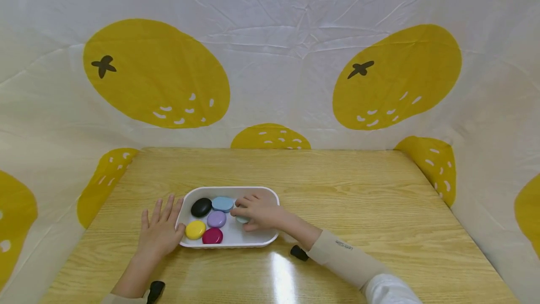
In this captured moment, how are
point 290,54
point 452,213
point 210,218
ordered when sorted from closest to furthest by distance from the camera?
1. point 290,54
2. point 210,218
3. point 452,213

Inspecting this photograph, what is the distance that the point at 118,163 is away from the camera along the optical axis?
570 mm

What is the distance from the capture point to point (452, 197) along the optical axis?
578 millimetres

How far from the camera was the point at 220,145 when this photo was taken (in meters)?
0.721

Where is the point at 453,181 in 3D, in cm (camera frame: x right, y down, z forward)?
(53.1, 9.7, 56.9)

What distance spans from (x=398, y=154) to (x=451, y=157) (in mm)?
185

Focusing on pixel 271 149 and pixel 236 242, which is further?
pixel 271 149

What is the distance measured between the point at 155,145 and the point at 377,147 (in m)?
0.829

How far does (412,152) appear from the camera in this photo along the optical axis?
0.719m

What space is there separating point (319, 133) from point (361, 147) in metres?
0.203

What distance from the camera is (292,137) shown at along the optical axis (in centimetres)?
69.2

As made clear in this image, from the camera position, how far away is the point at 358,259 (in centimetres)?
36.3

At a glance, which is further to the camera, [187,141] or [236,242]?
[187,141]

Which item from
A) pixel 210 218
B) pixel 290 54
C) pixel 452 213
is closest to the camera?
pixel 290 54

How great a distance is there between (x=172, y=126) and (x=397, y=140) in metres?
0.797

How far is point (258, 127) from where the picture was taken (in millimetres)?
655

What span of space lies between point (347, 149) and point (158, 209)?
2.145 ft

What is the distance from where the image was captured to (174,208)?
0.470m

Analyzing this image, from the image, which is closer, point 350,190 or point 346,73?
point 346,73

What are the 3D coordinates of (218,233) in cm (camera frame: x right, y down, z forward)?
(-13.0, 22.8, 48.5)

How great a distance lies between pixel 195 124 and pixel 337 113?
1.488 feet

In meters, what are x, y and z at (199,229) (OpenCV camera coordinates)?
(-0.177, 0.218, 0.489)

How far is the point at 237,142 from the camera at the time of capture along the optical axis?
2.340ft
